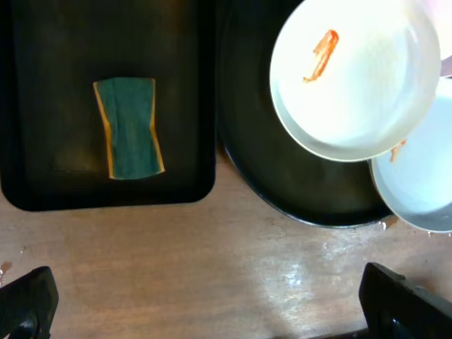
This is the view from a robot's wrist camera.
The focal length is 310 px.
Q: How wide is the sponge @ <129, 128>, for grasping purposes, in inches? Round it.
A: Just about 2 inches.
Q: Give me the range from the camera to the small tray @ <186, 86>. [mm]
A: It's about 317 millimeters away.
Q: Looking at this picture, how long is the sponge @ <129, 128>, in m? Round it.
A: Around 0.09 meters, longest side.
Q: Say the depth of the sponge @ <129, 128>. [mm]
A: It's 283 millimeters away.
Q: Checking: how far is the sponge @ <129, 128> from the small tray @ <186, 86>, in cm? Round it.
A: roughly 8 centimeters
